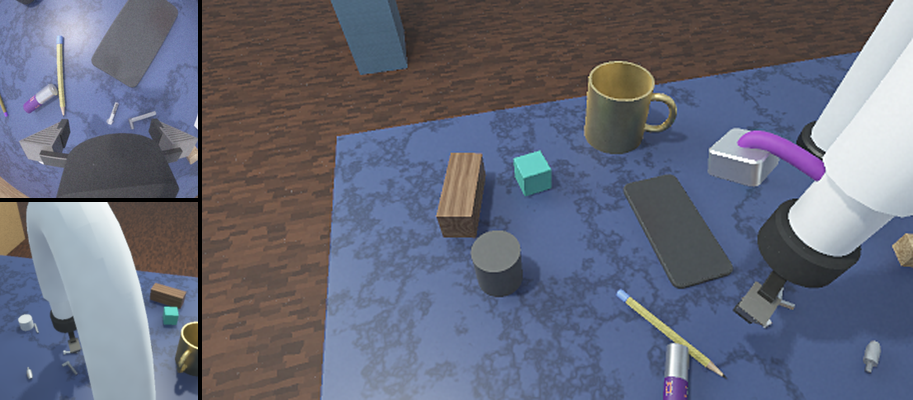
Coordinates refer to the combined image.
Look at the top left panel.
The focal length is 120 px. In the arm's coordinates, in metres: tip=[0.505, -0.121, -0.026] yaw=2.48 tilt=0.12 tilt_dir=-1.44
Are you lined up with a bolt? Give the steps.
Bolt: pixel (113, 113)
Spot straight below the gripper: (111, 106)
Error right in the image: about 0.003 m
Error up in the image: about -0.009 m
Image right, in the arm's axes = (cos(yaw), sin(yaw)) = (cos(2.48), sin(2.48)) = (-0.789, 0.614)
Image up, in the arm's axes = (-sin(yaw), cos(yaw)) = (-0.614, -0.789)
Move = error right * image right + error up * image up = 0.003 * (-0.789, 0.614) + (-0.009) * (-0.614, -0.789) = (0.003, 0.009) m
New position = tip + move = (0.505, -0.121) + (0.003, 0.009) = (0.508, -0.112) m
Length of the move = sqrt(0.003^2 + 0.009^2) = 0.009 m
Lined up (within 0.02 m)? 0.009 < 0.02, so yes
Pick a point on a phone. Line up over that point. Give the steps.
Phone: pixel (134, 39)
Spot straight below the gripper: (111, 106)
Error right in the image: about 0.030 m
Error up in the image: about 0.097 m
Image right, in the arm's axes = (cos(yaw), sin(yaw)) = (cos(2.48), sin(2.48)) = (-0.789, 0.614)
Image up, in the arm's axes = (-sin(yaw), cos(yaw)) = (-0.614, -0.789)
Move = error right * image right + error up * image up = 0.030 * (-0.789, 0.614) + 0.097 * (-0.614, -0.789) = (-0.083, -0.058) m
New position = tip + move = (0.505, -0.121) + (-0.083, -0.058) = (0.422, -0.179) m
Length of the move = sqrt((-0.083)^2 + (-0.058)^2) = 0.101 m
Lined up before moving (within 0.02 m)? 0.101 >= 0.02, so no
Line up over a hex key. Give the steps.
Hex key: pixel (139, 118)
Spot straight below the gripper: (111, 106)
Error right in the image: about 0.045 m
Error up in the image: about -0.017 m
Image right, in the arm's axes = (cos(yaw), sin(yaw)) = (cos(2.48), sin(2.48)) = (-0.789, 0.614)
Image up, in the arm's axes = (-sin(yaw), cos(yaw)) = (-0.614, -0.789)
Move = error right * image right + error up * image up = 0.045 * (-0.789, 0.614) + (-0.017) * (-0.614, -0.789) = (-0.025, 0.041) m
New position = tip + move = (0.505, -0.121) + (-0.025, 0.041) = (0.480, -0.080) m
Length of the move = sqrt((-0.025)^2 + 0.041^2) = 0.048 m
Lined up before moving (within 0.02 m)? 0.048 >= 0.02, so no
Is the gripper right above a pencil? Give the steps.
Pencil: pixel (60, 73)
Spot straight below the gripper: (111, 106)
Error right in the image: about -0.074 m
Error up in the image: about 0.051 m
Image right, in the arm's axes = (cos(yaw), sin(yaw)) = (cos(2.48), sin(2.48)) = (-0.789, 0.614)
Image up, in the arm's axes = (-sin(yaw), cos(yaw)) = (-0.614, -0.789)
Move = error right * image right + error up * image up = -0.074 * (-0.789, 0.614) + 0.051 * (-0.614, -0.789) = (0.027, -0.086) m
New position = tip + move = (0.505, -0.121) + (0.027, -0.086) = (0.532, -0.207) m
Length of the move = sqrt(0.027^2 + (-0.086)^2) = 0.090 m
Lined up (within 0.02 m)? 0.090 >= 0.02, so no
